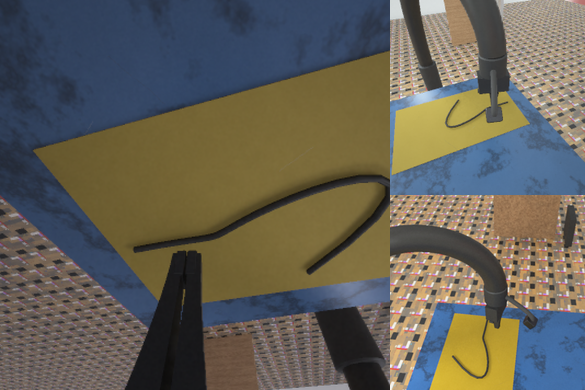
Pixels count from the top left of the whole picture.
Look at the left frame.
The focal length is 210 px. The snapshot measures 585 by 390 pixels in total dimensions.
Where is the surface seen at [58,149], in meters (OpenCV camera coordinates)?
(-0.098, -0.034, 0.163)

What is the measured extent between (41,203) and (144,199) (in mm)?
92

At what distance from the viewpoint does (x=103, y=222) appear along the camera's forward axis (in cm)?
20.4

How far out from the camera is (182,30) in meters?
0.114

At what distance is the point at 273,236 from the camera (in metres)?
0.198

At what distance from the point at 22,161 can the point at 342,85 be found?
234 mm

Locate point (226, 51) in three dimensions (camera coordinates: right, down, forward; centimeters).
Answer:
(1.9, -8.3, 11.7)

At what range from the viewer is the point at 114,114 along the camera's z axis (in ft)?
0.477

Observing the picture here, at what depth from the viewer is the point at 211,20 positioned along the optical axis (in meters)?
0.110

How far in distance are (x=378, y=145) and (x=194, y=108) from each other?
136 mm

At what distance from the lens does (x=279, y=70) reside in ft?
0.390

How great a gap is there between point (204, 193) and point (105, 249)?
5.11 inches

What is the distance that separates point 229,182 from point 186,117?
60 mm

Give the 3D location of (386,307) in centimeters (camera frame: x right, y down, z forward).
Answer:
(169.4, 98.4, 162.4)

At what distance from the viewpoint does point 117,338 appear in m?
2.249

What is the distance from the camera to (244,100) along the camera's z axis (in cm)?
12.9

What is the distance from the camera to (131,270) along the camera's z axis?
25.0 cm
